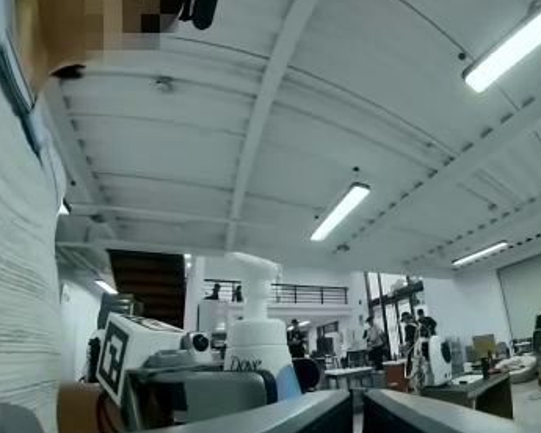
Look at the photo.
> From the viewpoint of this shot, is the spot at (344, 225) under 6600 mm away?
yes
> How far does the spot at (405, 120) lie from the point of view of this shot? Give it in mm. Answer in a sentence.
The spot at (405, 120) has a depth from the camera of 1824 mm.
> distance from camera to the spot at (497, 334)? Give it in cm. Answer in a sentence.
From the viewpoint of this photo, the spot at (497, 334) is 296.5 cm away.
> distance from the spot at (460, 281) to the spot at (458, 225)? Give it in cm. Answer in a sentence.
The direct distance between the spot at (460, 281) and the spot at (458, 225) works out to 215.7 cm.
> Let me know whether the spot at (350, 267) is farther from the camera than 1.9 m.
yes
